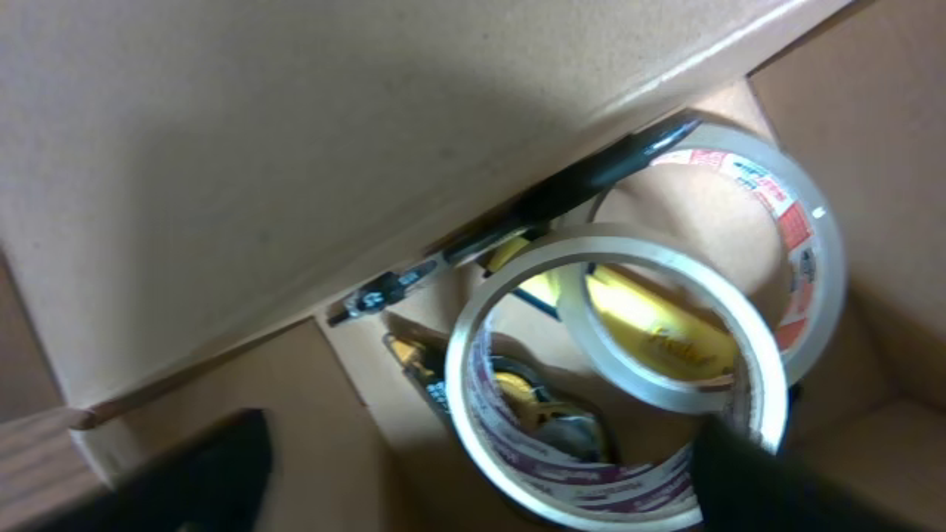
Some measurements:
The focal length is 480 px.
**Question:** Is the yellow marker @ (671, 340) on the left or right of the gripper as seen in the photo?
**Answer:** Right, as far as I can tell.

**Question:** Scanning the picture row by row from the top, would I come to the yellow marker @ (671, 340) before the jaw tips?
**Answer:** Yep.

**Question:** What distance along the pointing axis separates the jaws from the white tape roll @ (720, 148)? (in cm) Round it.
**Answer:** 9 cm forward.

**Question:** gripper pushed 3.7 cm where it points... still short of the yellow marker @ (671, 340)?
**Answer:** yep

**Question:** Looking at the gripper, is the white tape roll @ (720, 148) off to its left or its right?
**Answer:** The answer is right.

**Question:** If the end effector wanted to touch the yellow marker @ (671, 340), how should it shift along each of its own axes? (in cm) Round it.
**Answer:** You'd move 7 cm right, 2 cm down and 6 cm forward.

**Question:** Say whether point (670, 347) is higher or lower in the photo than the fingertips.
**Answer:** Point (670, 347) is higher in the photo.

